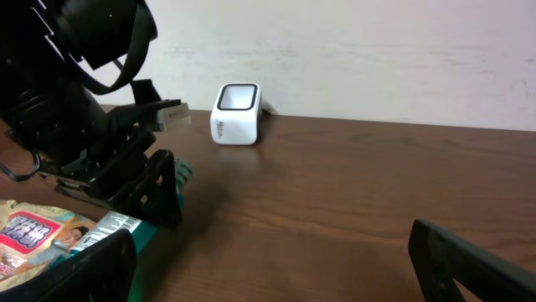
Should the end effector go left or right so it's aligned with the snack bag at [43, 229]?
left
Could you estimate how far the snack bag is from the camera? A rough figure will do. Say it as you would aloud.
two hundred ninety-nine millimetres
